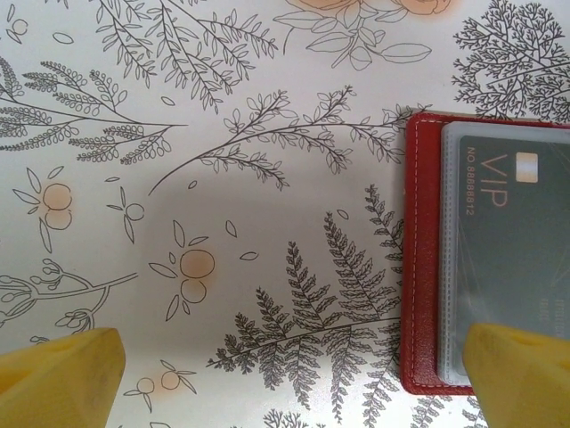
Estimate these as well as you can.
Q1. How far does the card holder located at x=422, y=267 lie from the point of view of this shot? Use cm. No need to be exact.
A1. From where the picture was taken, the card holder located at x=422, y=267 is about 13 centimeters away.

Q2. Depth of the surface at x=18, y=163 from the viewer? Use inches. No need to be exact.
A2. The surface at x=18, y=163 has a depth from the camera of 5 inches.

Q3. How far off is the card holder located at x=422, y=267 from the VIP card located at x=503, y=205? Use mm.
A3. In the real scene, the VIP card located at x=503, y=205 and the card holder located at x=422, y=267 are separated by 37 millimeters, point to point.

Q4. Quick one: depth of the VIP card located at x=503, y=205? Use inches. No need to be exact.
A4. The VIP card located at x=503, y=205 has a depth from the camera of 5 inches.

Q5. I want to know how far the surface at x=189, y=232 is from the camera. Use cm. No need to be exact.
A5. The z-distance from the camera to the surface at x=189, y=232 is 13 centimeters.

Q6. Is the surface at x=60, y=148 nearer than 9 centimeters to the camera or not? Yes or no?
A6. no

